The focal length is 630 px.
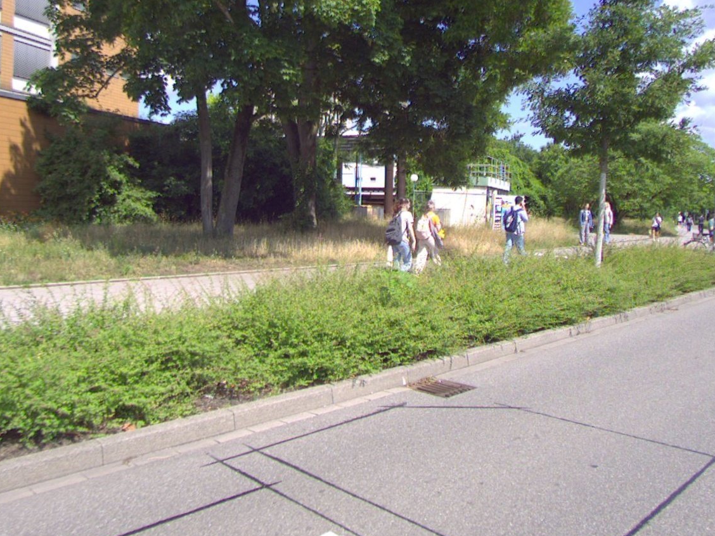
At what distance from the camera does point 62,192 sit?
21.5 metres

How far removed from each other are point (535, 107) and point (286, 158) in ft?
53.7

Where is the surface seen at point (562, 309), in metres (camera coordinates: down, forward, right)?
(0.50, 8.59, 2.64)

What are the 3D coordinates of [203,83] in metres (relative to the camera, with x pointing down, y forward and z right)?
(-3.75, 12.88, -3.26)

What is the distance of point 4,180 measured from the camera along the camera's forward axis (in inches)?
816

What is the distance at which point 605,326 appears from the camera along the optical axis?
9.18 m

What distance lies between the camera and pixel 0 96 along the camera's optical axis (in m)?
20.4

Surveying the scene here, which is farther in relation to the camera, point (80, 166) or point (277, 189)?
point (277, 189)

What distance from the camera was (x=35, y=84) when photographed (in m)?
13.0

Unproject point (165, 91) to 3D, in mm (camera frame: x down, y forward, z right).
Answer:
(-4161, 14812, -4707)

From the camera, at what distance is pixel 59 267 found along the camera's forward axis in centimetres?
1099

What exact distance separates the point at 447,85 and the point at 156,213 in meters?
12.8

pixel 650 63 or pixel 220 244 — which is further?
pixel 220 244

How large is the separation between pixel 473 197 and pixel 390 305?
22779 millimetres

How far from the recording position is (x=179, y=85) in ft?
43.7

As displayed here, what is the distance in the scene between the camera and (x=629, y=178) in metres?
44.4

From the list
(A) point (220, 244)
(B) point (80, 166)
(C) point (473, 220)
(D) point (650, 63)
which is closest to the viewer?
(D) point (650, 63)

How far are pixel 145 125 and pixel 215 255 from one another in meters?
15.9

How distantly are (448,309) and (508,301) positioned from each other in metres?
1.15

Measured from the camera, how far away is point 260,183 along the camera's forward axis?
2548 centimetres

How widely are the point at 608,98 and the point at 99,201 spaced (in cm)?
1806

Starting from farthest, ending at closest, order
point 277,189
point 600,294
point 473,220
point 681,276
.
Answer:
point 473,220, point 277,189, point 681,276, point 600,294

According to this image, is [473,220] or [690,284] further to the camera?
[473,220]
